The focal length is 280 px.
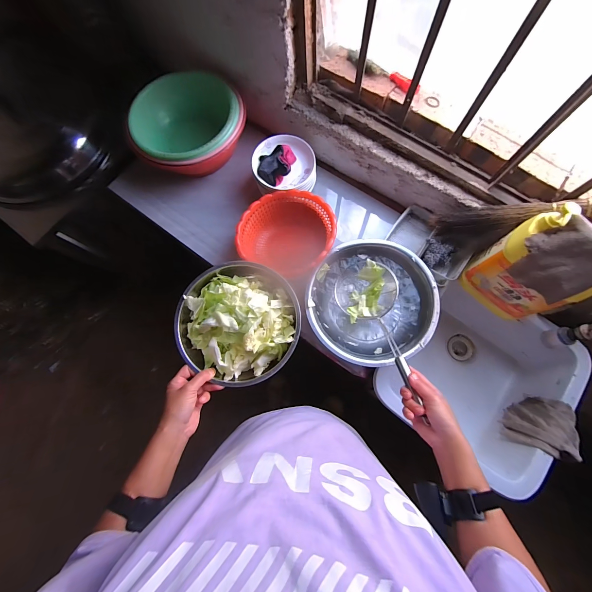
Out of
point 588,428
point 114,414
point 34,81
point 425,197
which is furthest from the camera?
point 114,414

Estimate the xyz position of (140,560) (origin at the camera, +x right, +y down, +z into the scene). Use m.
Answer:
(-0.117, 0.198, 0.208)

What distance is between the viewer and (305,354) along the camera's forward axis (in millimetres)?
1413

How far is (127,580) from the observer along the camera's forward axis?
0.644ft

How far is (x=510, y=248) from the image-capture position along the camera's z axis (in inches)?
23.79

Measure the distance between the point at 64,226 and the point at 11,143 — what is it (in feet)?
1.03

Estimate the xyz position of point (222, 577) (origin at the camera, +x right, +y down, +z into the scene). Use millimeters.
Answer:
(-50, 194, 191)

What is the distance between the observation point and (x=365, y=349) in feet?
2.28

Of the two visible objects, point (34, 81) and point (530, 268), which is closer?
point (530, 268)

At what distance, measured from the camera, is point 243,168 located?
3.001 feet

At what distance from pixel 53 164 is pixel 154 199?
1.571ft

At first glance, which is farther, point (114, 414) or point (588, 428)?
point (114, 414)

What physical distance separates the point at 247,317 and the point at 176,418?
0.641ft

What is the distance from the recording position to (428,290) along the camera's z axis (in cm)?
69.4

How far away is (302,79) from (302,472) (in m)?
0.92

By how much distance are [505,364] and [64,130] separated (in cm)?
163.2

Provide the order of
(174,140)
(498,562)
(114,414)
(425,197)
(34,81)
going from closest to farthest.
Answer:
(498,562) < (425,197) < (174,140) < (34,81) < (114,414)

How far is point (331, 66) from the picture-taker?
75.3 cm

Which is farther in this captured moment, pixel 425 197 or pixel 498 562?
pixel 425 197

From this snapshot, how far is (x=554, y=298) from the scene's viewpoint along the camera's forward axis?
58.5 centimetres

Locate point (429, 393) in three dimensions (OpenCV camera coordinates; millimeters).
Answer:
(236, 172, 487)

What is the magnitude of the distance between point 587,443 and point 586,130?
4.600 ft

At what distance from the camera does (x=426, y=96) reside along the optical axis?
726 mm
